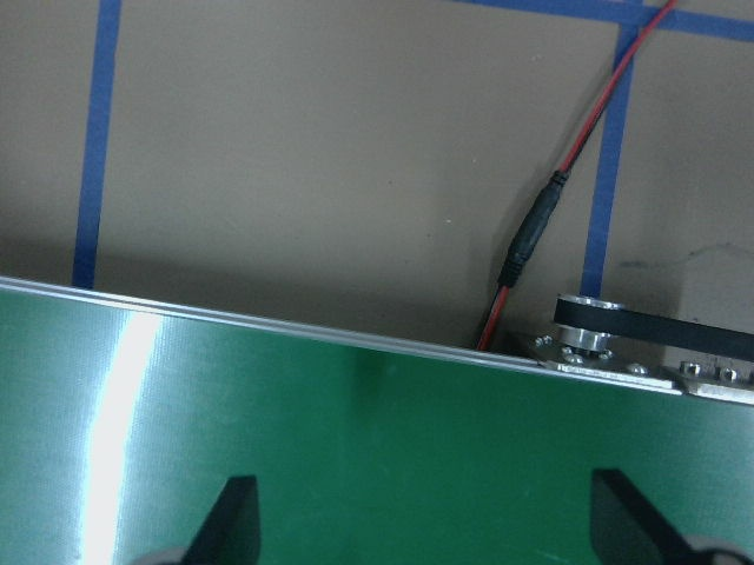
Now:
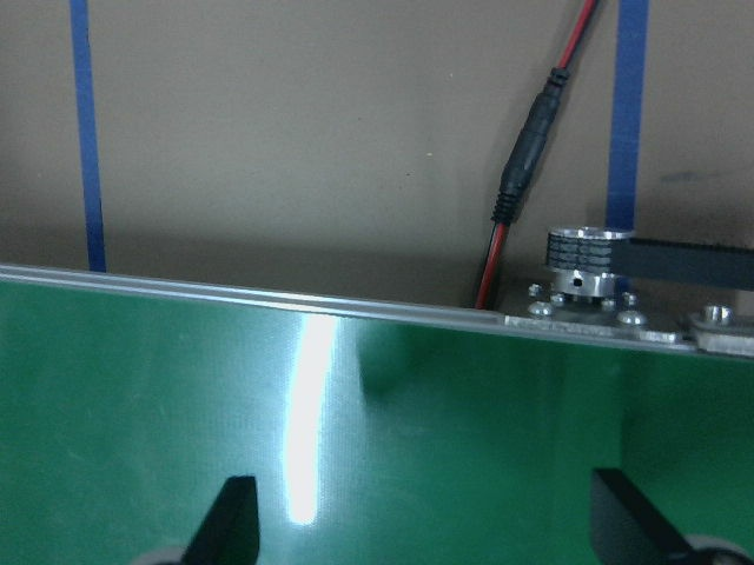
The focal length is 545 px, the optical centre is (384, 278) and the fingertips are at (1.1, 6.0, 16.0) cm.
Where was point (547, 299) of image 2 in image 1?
[560, 350]
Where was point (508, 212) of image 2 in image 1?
[512, 277]
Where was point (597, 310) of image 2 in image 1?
[601, 360]
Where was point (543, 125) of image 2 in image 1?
[547, 212]
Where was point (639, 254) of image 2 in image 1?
[633, 322]
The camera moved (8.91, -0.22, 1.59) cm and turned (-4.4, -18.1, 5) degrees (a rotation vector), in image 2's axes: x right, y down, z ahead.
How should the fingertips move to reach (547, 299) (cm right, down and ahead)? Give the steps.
Match in image 1: (560, 350)
Lens distortion: small
With the camera's turn undone = (560, 350) rotated by (4.4, 18.1, -5) degrees = (783, 290)
Parallax in x = 783 - 547 = 236 px
Pixels from centre = 783 - 384 = 399 px
Depth = (focal length * move right - pixels from centre * move ahead) / parallax = (545 * 8.91 - 399 * 1.59) / 236 = (4855.95 - 634.41) / 236 = 4221.54 / 236 = 17.9 cm
Right of the camera = (x - centre x) * depth / focal length = (547 - 384) * 17.9 / 545 = 5.4 cm
Down from the camera = (y - centre y) * depth / focal length = (299 - 278) * 17.9 / 545 = 0.7 cm
From the fingertips = (right, down, depth) - fingertips = (5.4, 0.7, 17.9) - (1.1, 6.0, 16.0) = (4.3, -5.3, 1.9) cm
Between the fingers? no
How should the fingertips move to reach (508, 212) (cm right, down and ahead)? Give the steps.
Match in image 1: (512, 277)
Lens distortion: small
With the camera's turn undone = (512, 277) rotated by (4.4, 18.1, -5) degrees = (714, 211)
Parallax in x = 714 - 508 = 206 px
Pixels from centre = 714 - 384 = 330 px
Depth = (focal length * move right - pixels from centre * move ahead) / parallax = (545 * 8.91 - 330 * 1.59) / 206 = (4855.95 - 524.7) / 206 = 4331.25 / 206 = 21.0 cm
Right of the camera = (x - centre x) * depth / focal length = (508 - 384) * 21.0 / 545 = 4.8 cm
Down from the camera = (y - centre y) * depth / focal length = (212 - 278) * 21.0 / 545 = -2.5 cm
From the fingertips = (right, down, depth) - fingertips = (4.8, -2.5, 21.0) - (1.1, 6.0, 16.0) = (3.7, -8.5, 5.0) cm
Between the fingers? no
